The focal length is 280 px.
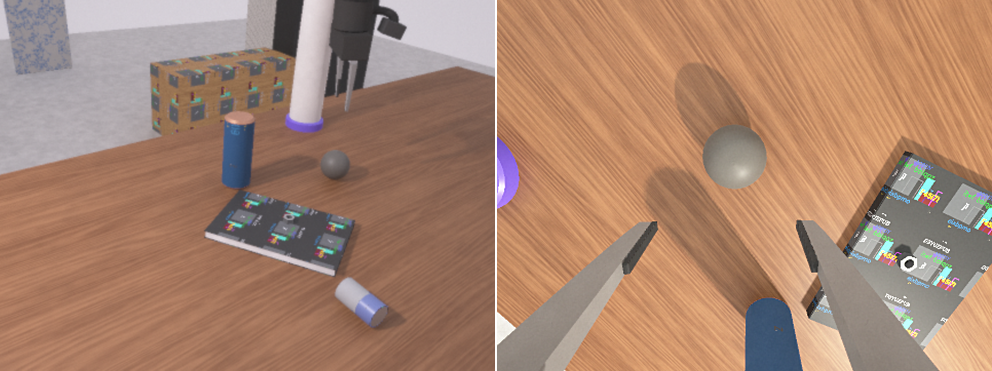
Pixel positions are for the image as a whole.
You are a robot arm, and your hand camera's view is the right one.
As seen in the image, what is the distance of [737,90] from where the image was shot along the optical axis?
10.30 inches

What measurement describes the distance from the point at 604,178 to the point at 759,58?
19.2cm

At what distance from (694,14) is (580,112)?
0.461ft

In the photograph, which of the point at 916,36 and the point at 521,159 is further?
the point at 521,159

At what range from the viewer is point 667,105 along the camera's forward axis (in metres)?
0.266

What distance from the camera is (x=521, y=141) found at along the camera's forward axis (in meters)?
0.278

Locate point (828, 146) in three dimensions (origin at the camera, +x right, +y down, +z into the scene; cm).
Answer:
(8.2, -3.9, 27.5)

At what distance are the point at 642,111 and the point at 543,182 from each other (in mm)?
129

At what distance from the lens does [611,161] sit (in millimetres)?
282

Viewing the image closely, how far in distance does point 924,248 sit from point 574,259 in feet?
1.228

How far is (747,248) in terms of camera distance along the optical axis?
307 millimetres

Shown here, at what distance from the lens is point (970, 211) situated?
278 millimetres

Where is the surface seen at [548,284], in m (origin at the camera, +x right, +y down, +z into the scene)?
(-0.221, 0.112, 0.323)

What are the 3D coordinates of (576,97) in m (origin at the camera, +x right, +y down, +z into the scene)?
(-0.157, -0.083, 0.265)

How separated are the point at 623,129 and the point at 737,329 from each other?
258 millimetres

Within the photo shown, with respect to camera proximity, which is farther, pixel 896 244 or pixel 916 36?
pixel 896 244

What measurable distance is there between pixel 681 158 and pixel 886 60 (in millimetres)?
212

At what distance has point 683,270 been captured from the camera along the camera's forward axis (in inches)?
12.43

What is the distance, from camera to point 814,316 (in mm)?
315

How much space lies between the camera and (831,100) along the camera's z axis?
10.35 inches
